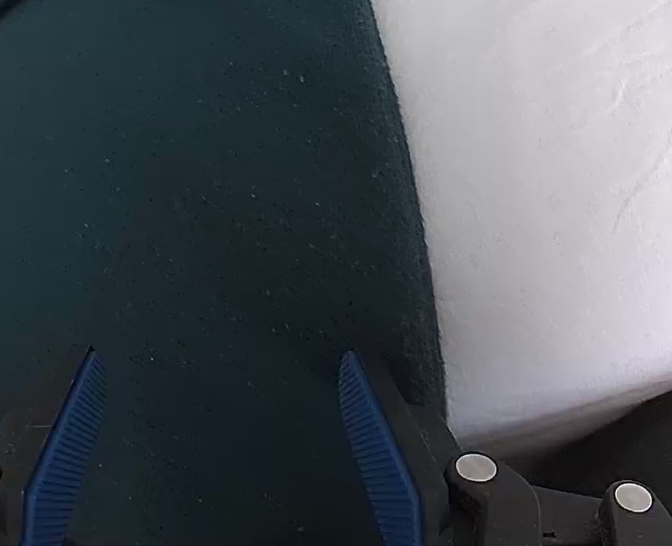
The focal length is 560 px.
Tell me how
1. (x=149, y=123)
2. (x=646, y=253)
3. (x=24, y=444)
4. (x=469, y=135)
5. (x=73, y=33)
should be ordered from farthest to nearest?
(x=73, y=33), (x=149, y=123), (x=469, y=135), (x=646, y=253), (x=24, y=444)

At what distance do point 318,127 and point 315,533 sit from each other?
0.126m

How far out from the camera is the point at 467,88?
171 mm

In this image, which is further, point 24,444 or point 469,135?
point 469,135

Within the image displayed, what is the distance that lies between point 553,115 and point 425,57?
1.97 inches

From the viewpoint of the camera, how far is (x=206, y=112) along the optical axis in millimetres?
205

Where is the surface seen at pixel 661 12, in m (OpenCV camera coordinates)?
(0.114, -0.082, 0.151)

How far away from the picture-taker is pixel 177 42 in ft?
0.747

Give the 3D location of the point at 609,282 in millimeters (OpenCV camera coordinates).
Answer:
(73, 3, 137)

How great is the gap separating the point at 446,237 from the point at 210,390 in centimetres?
8.3

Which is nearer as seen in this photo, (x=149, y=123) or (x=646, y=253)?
(x=646, y=253)

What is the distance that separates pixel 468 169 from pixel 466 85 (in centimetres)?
3.1

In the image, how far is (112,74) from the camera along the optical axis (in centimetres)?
24.1

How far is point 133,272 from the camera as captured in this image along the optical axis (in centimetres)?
19.4

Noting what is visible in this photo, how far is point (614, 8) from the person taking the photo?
0.159 metres

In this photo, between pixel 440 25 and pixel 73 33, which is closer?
pixel 440 25

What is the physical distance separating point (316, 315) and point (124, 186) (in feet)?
0.338

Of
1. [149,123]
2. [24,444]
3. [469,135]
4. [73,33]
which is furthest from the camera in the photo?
[73,33]

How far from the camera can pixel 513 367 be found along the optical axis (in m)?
0.141

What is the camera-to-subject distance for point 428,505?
79 mm

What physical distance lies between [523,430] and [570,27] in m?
0.126

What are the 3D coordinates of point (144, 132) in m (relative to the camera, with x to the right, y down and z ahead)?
(-0.078, -0.058, 0.216)

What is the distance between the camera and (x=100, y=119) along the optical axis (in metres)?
0.232
